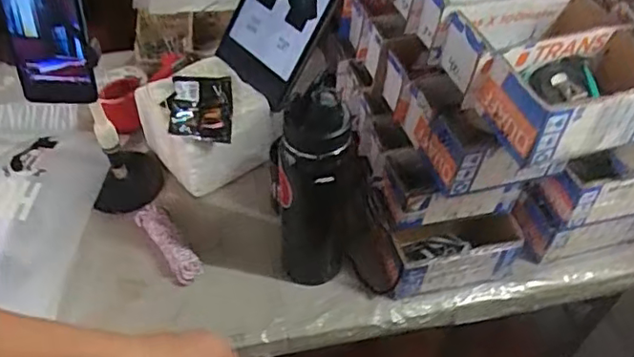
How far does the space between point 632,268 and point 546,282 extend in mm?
128

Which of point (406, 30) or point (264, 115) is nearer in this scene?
point (406, 30)

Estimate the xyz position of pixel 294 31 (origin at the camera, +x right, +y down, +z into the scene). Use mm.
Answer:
(-30, -199, 799)

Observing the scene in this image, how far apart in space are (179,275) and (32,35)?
32.3cm

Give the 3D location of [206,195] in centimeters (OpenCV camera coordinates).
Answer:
(-15.9, 2.4, 84.8)

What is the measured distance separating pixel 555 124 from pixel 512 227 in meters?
0.24

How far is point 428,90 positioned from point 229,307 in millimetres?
363

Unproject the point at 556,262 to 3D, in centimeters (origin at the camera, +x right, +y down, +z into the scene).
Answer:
(32.6, 11.4, 80.0)

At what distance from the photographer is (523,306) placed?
769mm

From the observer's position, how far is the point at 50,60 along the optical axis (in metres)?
0.60

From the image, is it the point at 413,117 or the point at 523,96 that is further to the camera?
the point at 413,117

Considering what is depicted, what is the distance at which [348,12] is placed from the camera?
79.7 centimetres

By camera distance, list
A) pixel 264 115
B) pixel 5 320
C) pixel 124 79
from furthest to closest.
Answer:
pixel 124 79 > pixel 264 115 > pixel 5 320

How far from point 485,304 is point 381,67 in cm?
33.0

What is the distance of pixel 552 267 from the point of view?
803 millimetres

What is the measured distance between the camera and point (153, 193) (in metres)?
0.83

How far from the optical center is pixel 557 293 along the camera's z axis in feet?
2.54

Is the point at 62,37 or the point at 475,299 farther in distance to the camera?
the point at 475,299

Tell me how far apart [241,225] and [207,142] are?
0.14m

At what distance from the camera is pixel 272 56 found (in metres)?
0.83

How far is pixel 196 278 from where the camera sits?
29.41 inches

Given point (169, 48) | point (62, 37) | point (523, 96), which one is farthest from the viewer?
point (169, 48)

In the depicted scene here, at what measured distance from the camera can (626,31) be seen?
1.979ft
